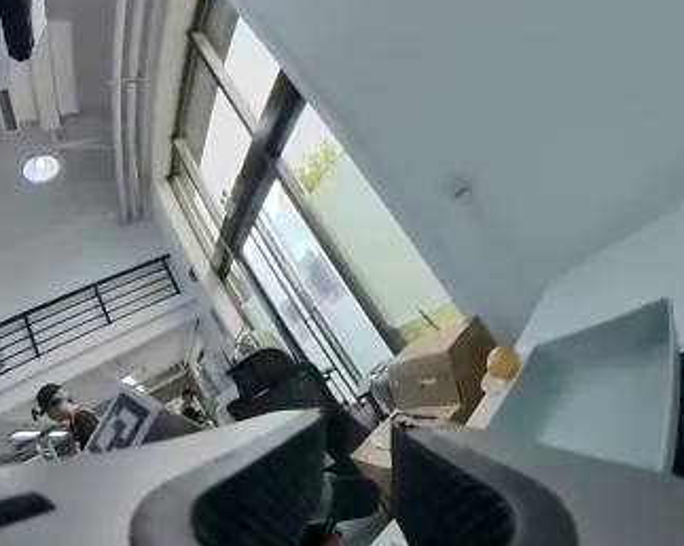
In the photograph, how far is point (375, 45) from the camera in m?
1.267

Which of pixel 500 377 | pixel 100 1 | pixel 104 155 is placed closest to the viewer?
pixel 500 377

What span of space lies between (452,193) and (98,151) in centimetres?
583.9

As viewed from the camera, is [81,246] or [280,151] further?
[81,246]

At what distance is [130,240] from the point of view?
547.0 centimetres

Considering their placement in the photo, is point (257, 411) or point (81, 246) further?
point (81, 246)

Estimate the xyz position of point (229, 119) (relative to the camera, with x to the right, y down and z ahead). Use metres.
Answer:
(-1.175, -1.577, 3.016)

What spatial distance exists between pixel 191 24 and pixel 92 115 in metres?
2.338

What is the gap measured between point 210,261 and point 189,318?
147.6 centimetres

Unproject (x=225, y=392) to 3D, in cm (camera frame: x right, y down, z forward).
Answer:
(-186.1, 191.6, 483.0)

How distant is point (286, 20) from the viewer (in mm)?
1565

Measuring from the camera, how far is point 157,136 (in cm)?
412.8

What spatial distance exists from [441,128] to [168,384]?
250.80 inches

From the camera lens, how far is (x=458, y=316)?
187.1 centimetres

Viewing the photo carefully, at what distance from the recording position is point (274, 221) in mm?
3080

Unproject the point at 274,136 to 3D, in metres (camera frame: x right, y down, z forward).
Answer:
(-0.568, -1.126, 2.488)

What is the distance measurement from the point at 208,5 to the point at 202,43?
42.7 centimetres

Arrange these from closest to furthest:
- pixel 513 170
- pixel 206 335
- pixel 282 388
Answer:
1. pixel 513 170
2. pixel 282 388
3. pixel 206 335

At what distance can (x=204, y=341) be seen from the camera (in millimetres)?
6134

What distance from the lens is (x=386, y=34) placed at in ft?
3.964

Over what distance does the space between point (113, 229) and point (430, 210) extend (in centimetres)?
617.9

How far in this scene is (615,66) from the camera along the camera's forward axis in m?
0.694
